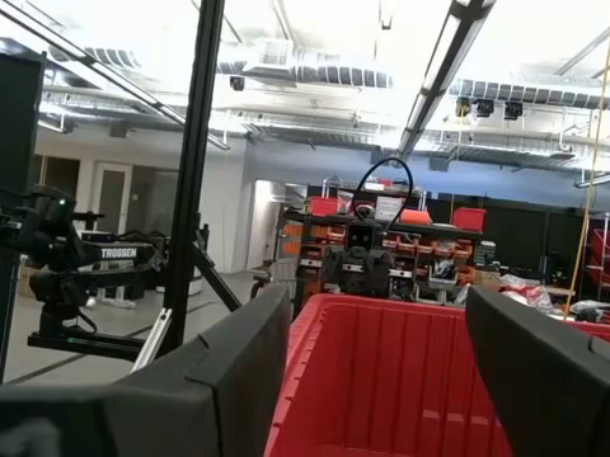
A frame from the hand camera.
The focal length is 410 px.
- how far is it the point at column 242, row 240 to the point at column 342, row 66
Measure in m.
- Straight line: 2.59 m.
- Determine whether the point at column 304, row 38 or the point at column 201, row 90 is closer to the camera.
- The point at column 201, row 90, it seems.
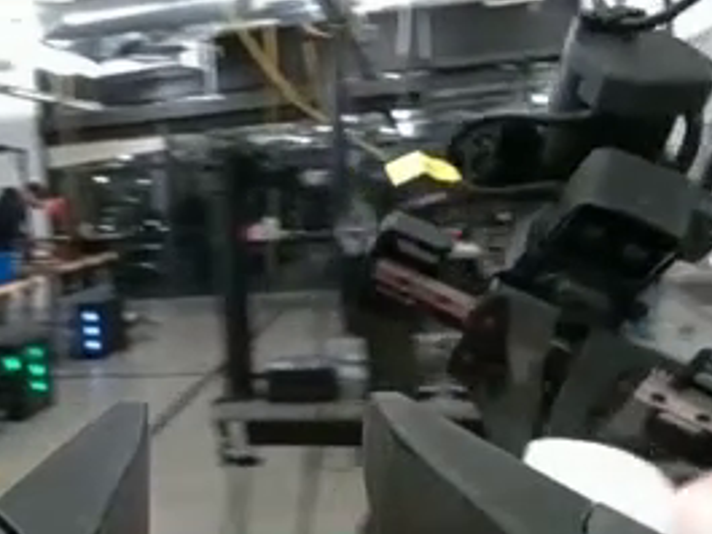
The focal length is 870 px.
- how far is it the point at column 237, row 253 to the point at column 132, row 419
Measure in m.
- Straight line: 1.29 m.
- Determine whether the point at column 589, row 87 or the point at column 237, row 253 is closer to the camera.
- The point at column 589, row 87, it seems.
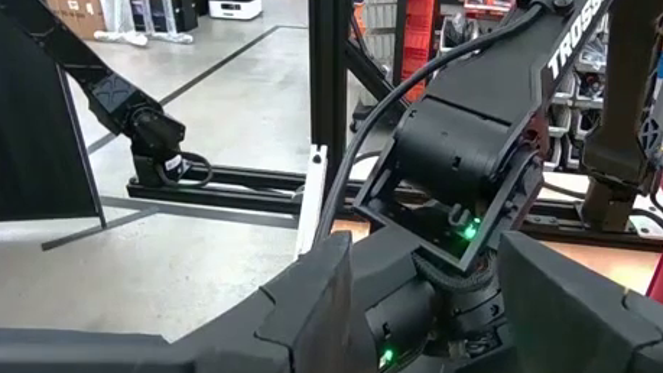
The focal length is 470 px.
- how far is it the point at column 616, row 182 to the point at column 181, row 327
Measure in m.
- Straight line: 1.34 m.
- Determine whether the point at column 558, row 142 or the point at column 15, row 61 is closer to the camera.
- The point at column 15, row 61, it seems.
